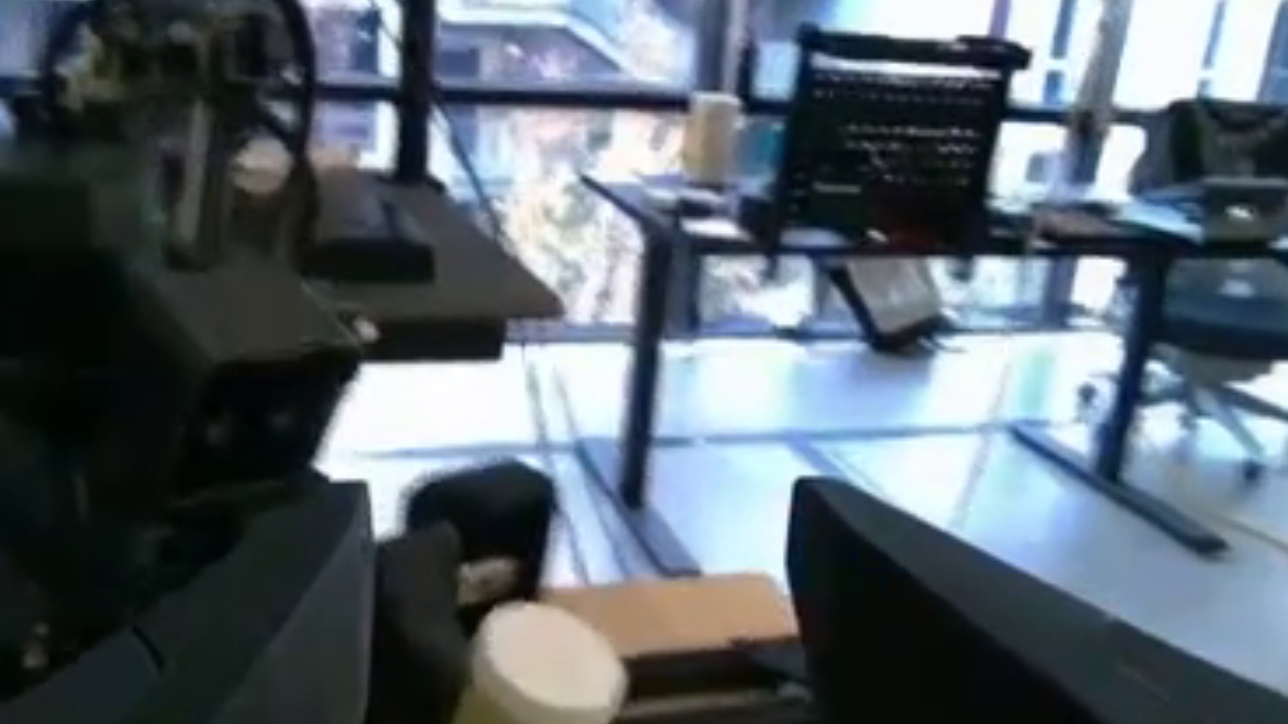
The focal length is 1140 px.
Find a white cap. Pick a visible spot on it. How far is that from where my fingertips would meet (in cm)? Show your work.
Where the fingertips would meet: pixel (601, 522), depth ≈ 10.9 cm
White cap: pixel (544, 659), depth ≈ 22.3 cm
Forward = object depth − fingertip depth = 22.3 − 10.9 = 11.4 cm
Right of the fingertips ≈ 0.0 cm
Down from the fingertips ≈ 4.7 cm
Total distance = √(forward² + right² + down²) = √(11.4² + 0.0² + 4.7²) = 12.3 cm
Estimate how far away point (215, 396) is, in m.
0.26
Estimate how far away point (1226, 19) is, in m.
4.16
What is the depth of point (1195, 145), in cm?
330.1
